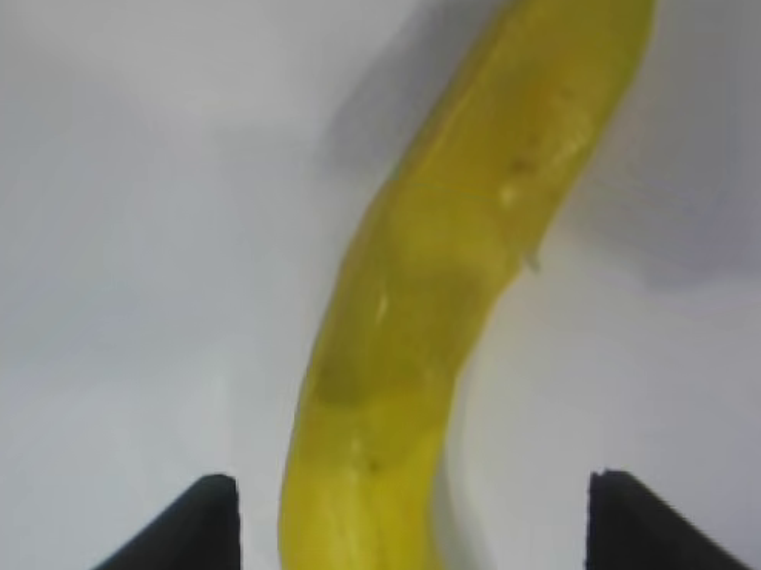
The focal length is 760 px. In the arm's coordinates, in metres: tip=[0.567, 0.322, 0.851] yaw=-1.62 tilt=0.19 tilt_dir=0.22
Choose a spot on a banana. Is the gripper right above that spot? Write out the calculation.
Banana: at (465, 210)
Spot straight below the gripper: (420, 444)
Offset right in the picture ≈ 0.009 m
Offset up in the picture ≈ 0.048 m
Picture right, in the arm's axes = (cos(yaw), sin(yaw)) = (cos(-1.62), sin(-1.62)) = (-0.049, -0.999)
Picture up, in the arm's axes = (-sin(yaw), cos(yaw)) = (0.999, -0.049)
Move = offset right * picture right + offset up * picture up = 0.009 * (-0.049, -0.999) + 0.048 * (0.999, -0.049) = (0.048, -0.011) m
New position = tip + move = (0.567, 0.322) + (0.048, -0.011) = (0.615, 0.311) m
Length of the move = sqrt(0.048^2 + (-0.011)^2) = 0.049 m
Lined up (within 0.02 m)? 0.049 >= 0.02, so no
